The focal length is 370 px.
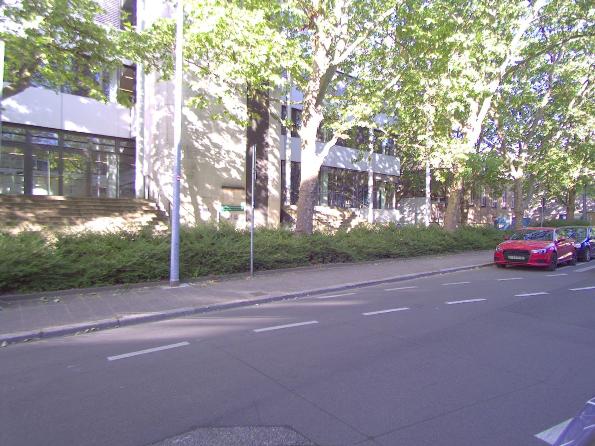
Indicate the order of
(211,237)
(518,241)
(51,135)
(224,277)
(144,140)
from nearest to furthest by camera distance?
(224,277) < (211,237) < (518,241) < (144,140) < (51,135)

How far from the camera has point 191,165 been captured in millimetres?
16809

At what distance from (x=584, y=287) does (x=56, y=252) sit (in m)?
11.4

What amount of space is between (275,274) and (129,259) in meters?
3.51

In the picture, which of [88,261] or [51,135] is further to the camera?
[51,135]

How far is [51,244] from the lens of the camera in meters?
7.94

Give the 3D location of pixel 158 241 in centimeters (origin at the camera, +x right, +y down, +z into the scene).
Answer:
(-347, 44, 931)

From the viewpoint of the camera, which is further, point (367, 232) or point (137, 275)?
point (367, 232)

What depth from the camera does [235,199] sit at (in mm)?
18231

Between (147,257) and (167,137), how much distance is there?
973 centimetres

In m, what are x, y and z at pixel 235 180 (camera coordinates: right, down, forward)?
(-3.02, -2.03, 18.19)

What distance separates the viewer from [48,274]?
689cm

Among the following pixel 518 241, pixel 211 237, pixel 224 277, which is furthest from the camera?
pixel 518 241

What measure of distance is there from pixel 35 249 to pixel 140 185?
9.65 metres

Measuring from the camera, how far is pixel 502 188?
150ft

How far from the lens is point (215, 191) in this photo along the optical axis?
1754cm

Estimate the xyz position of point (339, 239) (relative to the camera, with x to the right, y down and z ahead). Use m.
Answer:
(1.55, 0.59, 13.56)

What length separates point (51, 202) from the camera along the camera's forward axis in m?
13.9

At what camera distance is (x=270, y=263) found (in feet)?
32.3

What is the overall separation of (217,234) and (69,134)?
16671 mm

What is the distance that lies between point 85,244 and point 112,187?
13.5 meters

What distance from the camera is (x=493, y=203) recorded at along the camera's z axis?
52996 mm

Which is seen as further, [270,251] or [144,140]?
[144,140]
